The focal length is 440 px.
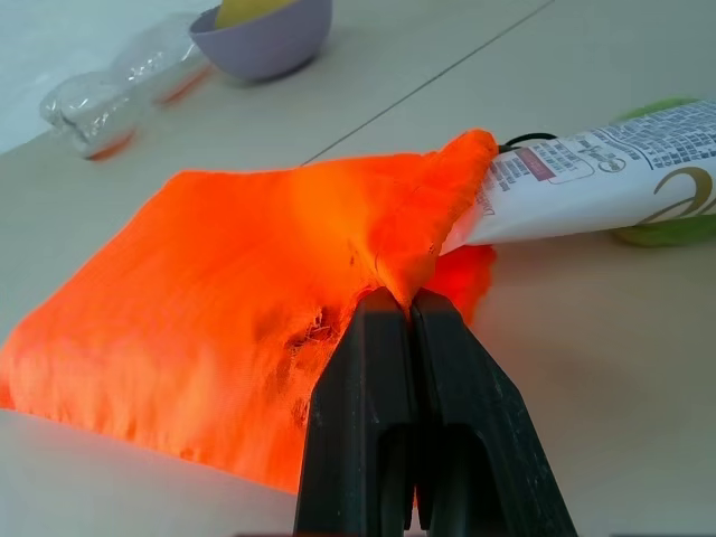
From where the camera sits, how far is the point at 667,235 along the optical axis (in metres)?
0.150

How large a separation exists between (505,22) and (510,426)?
37.2cm

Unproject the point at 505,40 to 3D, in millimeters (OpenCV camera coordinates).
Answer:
(109, -169, 322)

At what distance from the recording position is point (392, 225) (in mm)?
109

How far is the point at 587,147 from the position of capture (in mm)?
143

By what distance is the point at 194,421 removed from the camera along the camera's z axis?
126 mm

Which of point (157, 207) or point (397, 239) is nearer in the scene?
point (397, 239)

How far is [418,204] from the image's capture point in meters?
0.118

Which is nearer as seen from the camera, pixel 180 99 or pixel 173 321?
pixel 173 321

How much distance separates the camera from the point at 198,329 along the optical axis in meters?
0.136

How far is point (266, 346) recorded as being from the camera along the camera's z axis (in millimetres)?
118

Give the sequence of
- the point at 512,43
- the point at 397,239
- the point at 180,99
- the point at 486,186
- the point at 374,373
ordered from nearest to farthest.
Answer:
the point at 374,373 → the point at 397,239 → the point at 486,186 → the point at 512,43 → the point at 180,99

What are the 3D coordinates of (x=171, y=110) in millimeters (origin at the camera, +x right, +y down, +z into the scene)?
(-188, -162, 445)

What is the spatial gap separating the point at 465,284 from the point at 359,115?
0.198m

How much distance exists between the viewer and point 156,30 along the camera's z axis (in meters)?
0.450

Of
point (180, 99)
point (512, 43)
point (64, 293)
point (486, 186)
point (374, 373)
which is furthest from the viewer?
point (180, 99)

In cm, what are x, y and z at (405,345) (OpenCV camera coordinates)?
(0.8, 1.2, 7.2)

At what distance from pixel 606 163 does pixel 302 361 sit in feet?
0.365

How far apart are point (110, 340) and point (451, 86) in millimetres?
253

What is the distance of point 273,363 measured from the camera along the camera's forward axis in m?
0.115

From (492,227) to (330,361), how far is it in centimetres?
7.9

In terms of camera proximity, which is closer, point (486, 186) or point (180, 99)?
point (486, 186)

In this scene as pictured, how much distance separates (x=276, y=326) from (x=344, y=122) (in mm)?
218
